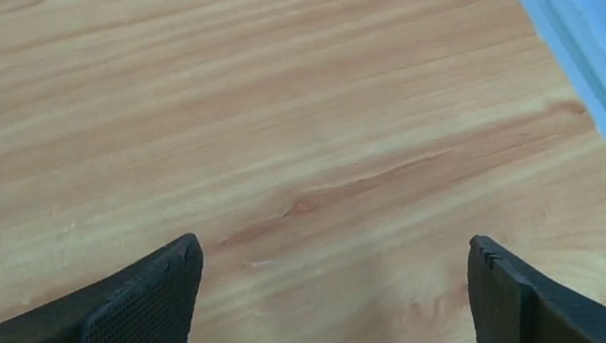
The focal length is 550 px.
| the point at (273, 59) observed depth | 9.2 inches. |
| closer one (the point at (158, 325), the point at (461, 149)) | The point at (158, 325). |
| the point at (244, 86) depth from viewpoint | 8.9 inches. |
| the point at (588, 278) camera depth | 8.5 inches. |
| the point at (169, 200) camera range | 8.0 inches. |
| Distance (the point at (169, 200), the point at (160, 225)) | 0.4 inches. |
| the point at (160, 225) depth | 7.9 inches. |
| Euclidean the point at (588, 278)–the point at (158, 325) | 7.0 inches. |
